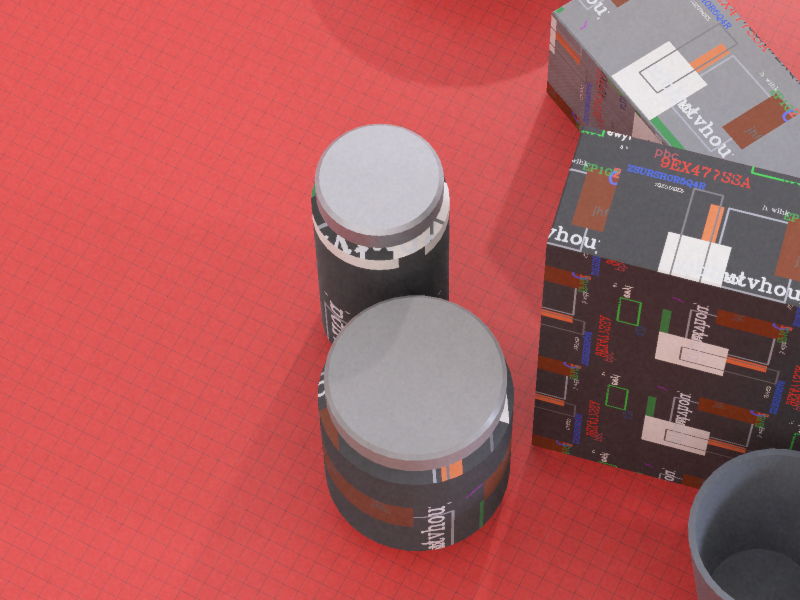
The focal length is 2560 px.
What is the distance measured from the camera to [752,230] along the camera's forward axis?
1.02 meters

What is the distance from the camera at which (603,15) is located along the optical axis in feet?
4.00

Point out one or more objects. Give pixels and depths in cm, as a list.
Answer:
- jar (378,222): 109.8 cm

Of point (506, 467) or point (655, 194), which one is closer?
point (655, 194)

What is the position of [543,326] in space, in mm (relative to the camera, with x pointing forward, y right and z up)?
(1086, 61, -11)

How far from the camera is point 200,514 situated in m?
1.18

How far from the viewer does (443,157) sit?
4.163ft

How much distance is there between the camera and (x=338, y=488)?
45.24 inches

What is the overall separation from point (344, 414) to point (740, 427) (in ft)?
0.57

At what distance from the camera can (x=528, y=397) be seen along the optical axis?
3.963ft

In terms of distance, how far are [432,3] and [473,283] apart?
0.16 m

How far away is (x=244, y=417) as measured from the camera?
3.955 ft

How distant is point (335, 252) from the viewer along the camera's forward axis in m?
1.12

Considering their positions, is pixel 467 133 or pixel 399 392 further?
pixel 467 133

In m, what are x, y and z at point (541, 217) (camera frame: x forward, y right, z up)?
(1.252, 0.069, 0.040)

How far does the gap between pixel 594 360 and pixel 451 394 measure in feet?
0.21

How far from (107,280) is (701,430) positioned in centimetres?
30.3

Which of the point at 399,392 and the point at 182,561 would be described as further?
the point at 182,561
